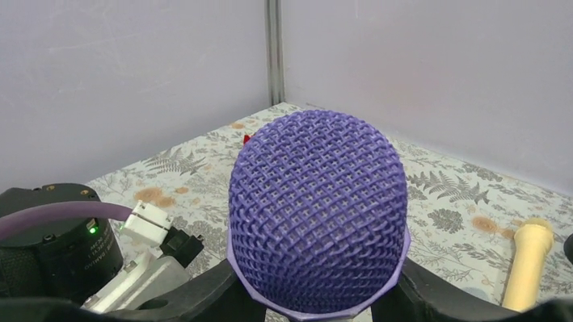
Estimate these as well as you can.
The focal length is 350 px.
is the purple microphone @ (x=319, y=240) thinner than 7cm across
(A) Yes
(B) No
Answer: A
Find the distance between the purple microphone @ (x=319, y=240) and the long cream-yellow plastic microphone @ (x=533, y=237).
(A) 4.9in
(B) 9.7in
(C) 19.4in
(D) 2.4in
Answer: C
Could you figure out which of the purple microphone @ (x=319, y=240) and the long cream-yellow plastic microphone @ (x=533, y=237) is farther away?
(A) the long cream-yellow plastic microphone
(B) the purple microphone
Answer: A
